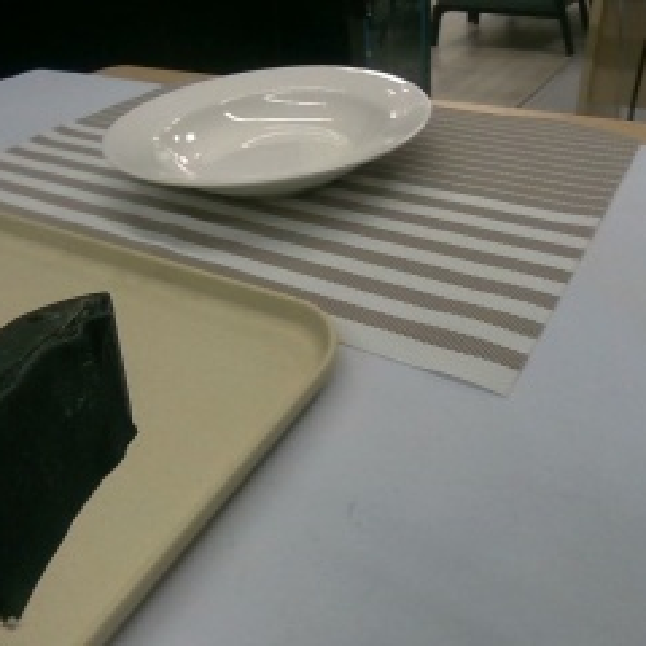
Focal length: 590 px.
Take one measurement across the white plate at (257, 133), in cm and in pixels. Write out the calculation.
Physical span ~ 20.2 cm
Opposite edges: (105, 145), (427, 119)
Apparent span = sqrt((427 - 105)**2 + (145 - 119)**2) = 323 px
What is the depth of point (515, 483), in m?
0.194
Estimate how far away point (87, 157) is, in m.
0.443
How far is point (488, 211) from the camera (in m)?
0.340
